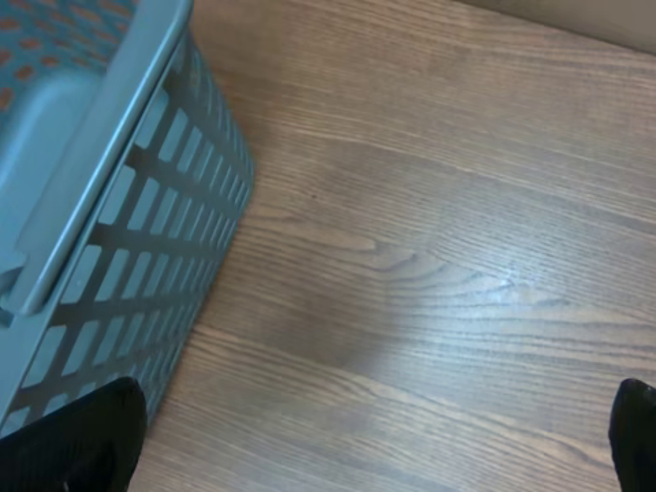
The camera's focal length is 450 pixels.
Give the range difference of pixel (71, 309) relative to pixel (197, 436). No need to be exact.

-21 centimeters

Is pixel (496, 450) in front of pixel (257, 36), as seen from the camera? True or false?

True

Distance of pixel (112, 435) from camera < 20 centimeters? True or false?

True

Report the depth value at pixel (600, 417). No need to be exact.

38 centimeters

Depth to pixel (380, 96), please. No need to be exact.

44 centimeters

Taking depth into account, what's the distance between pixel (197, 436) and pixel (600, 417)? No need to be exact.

37 centimeters

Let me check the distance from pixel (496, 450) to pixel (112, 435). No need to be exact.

39 centimeters

